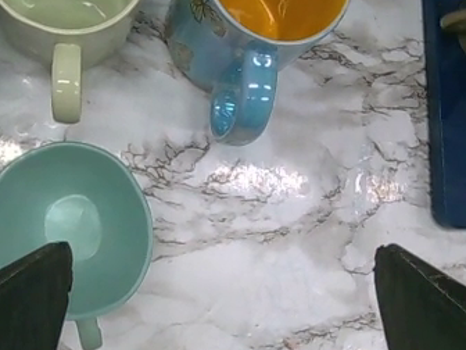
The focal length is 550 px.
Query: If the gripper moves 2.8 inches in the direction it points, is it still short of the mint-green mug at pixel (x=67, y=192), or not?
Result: Yes.
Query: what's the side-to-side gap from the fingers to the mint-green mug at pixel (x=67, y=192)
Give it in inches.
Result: Left 4.1 inches.
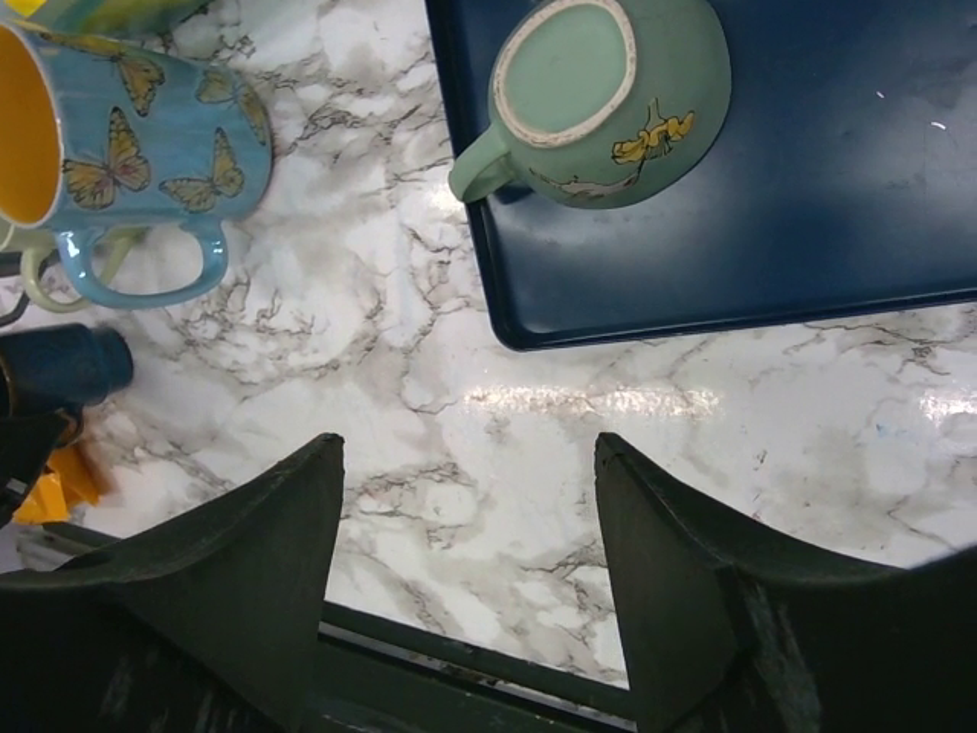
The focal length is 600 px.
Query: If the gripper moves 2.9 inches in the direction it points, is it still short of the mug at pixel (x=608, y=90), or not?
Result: Yes.
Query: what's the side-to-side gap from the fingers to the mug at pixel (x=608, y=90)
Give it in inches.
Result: Right 1.7 inches.
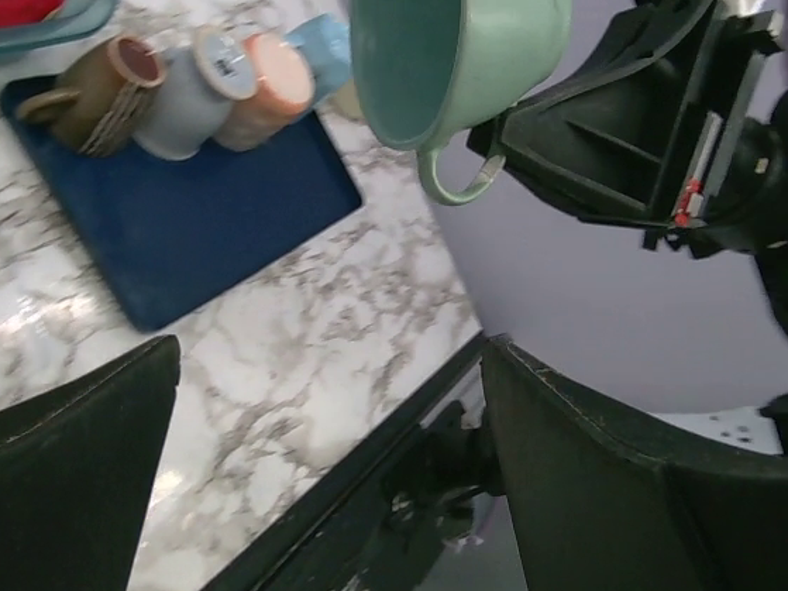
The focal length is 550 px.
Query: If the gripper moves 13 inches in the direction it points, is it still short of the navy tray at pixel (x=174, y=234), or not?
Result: No.
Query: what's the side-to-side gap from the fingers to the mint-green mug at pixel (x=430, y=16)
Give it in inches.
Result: Right 1.5 inches.
